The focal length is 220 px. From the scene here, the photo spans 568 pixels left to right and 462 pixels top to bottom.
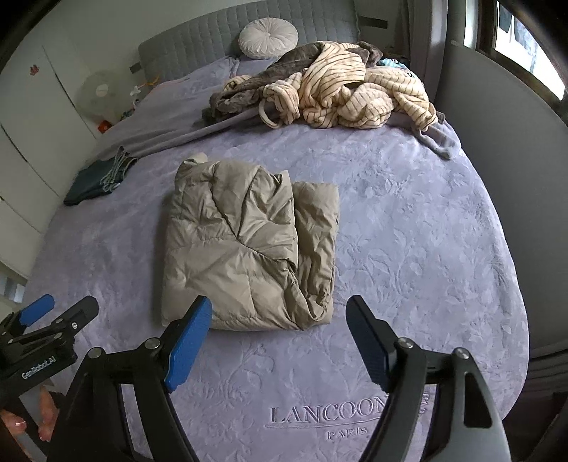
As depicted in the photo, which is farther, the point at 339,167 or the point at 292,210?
the point at 339,167

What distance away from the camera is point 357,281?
13.42 inches

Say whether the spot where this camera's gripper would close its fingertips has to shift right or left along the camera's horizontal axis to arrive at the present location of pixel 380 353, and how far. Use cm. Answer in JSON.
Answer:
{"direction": "right", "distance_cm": 4.0}

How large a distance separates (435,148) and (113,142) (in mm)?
1296

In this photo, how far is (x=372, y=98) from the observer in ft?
1.511

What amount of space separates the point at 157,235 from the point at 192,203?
19.1 cm

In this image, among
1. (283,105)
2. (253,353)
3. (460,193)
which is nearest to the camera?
(253,353)

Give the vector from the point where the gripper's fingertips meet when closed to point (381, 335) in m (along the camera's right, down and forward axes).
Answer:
(0.042, 0.003, -0.050)

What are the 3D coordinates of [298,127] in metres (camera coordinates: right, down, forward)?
(0.058, -0.345, 0.595)

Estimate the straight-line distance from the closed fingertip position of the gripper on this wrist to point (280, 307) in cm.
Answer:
15.2

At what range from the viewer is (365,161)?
0.471 metres

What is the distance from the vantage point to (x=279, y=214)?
0.327 metres

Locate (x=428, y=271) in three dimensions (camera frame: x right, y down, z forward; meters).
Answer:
(0.271, 0.053, 0.327)

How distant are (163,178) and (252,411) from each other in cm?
62.3

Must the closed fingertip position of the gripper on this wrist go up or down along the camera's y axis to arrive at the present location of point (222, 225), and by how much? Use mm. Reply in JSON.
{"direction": "up", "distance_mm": 62}

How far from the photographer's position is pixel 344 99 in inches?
19.15

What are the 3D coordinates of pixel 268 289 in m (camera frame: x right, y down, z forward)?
(-0.014, 0.063, 0.286)

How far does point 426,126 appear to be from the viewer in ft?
1.451

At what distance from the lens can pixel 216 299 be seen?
28.4cm

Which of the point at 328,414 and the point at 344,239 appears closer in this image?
the point at 328,414

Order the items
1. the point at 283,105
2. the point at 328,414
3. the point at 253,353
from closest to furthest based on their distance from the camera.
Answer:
the point at 328,414
the point at 253,353
the point at 283,105

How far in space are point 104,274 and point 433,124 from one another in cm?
102.4

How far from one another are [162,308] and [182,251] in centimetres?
10.1

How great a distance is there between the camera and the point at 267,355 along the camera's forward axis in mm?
300

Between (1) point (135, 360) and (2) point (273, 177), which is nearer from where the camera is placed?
(1) point (135, 360)

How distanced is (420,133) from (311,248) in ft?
1.678

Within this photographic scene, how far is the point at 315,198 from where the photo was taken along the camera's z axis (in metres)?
0.331
